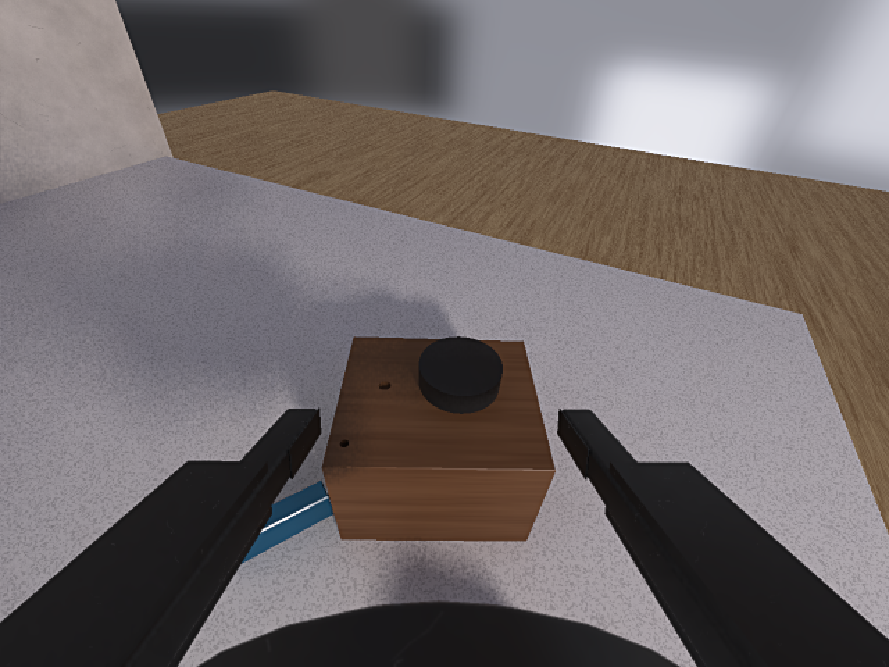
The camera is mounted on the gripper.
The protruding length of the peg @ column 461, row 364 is 0.014 m.
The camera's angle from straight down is 50 degrees.
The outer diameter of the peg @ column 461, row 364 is 0.046 m.
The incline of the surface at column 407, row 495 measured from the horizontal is 90 degrees.
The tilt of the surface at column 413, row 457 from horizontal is 0 degrees.
